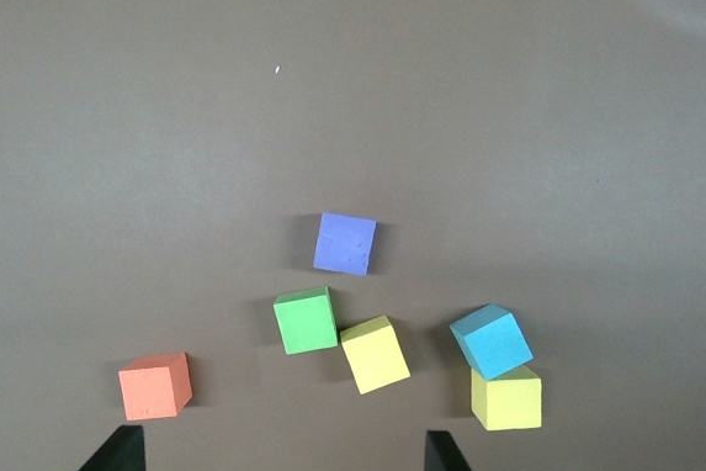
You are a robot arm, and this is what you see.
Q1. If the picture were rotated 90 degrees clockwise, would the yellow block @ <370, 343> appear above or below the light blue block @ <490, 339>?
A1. Above

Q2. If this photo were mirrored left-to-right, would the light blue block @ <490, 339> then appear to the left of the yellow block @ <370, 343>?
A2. Yes

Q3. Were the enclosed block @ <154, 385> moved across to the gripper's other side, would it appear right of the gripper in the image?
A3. Yes

